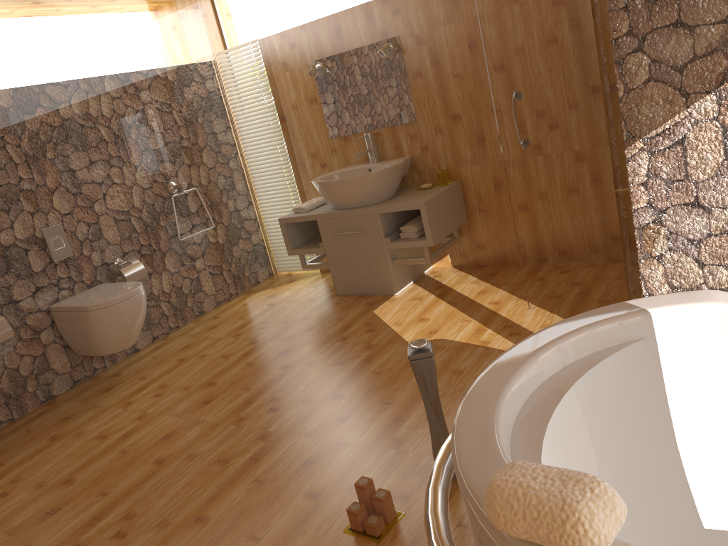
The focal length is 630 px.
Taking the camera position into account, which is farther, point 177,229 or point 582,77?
point 177,229

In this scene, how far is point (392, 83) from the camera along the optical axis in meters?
3.99

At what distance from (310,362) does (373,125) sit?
174 cm

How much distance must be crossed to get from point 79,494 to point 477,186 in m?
2.73

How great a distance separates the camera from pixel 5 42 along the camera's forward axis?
3.46m

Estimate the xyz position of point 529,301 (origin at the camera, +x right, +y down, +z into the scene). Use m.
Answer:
(0.83, 0.14, 3.16)

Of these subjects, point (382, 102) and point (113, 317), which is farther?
point (382, 102)

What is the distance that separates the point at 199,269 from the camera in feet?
14.8

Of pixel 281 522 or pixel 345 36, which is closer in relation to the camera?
pixel 281 522

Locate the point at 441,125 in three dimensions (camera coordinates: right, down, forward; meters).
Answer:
(0.48, -0.92, 3.92)

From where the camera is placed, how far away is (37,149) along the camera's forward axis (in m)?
3.59

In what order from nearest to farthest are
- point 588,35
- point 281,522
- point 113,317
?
1. point 281,522
2. point 588,35
3. point 113,317

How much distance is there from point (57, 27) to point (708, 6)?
135 inches

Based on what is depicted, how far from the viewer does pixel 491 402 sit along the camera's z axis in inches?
43.0

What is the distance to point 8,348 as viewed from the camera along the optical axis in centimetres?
329

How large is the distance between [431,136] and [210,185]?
5.56ft

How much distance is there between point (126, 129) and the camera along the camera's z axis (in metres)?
4.06

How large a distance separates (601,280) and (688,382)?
2.03 meters

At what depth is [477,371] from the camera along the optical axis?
272cm

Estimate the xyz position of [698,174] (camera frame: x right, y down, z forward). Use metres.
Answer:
(1.12, -0.33, 2.12)

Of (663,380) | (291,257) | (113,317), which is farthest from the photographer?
(291,257)

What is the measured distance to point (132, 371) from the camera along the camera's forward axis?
3763mm

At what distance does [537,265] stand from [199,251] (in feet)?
8.09
